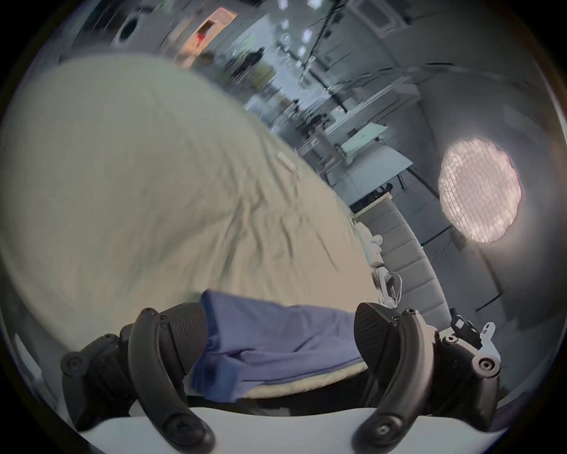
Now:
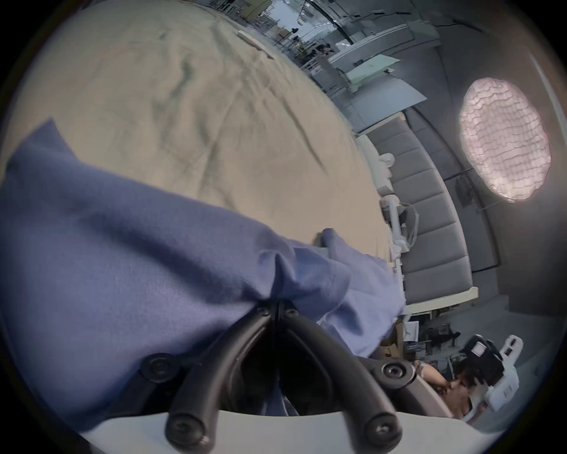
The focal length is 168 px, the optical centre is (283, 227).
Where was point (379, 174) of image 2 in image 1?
[371, 253]
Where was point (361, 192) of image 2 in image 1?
[358, 275]
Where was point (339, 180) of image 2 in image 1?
[346, 274]
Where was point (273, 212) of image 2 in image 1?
[328, 300]
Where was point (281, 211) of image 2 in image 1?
[330, 299]
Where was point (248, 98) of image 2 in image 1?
[311, 244]
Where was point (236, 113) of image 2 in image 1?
[311, 258]
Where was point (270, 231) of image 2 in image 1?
[331, 308]
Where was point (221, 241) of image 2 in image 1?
[323, 312]
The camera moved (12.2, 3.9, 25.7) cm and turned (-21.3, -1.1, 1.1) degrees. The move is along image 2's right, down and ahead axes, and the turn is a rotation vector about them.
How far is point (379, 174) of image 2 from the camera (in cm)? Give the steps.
Match in image 1: (371, 253)
Lens distortion: too large to triangulate
Estimated depth ≈ 63.6 cm
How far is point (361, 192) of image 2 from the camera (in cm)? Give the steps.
Match in image 1: (358, 275)
Lens distortion: too large to triangulate
Estimated depth ≈ 40.2 cm
